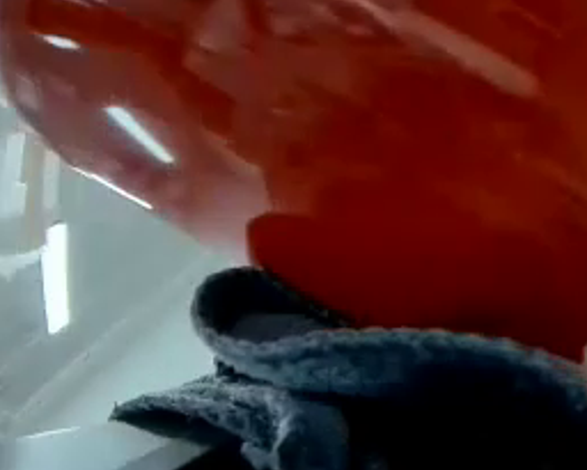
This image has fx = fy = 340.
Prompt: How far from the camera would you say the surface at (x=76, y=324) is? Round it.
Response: 3.9 m.

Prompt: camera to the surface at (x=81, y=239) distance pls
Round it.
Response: 4.0 m.

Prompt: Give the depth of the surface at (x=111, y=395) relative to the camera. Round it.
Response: 3.8 m.

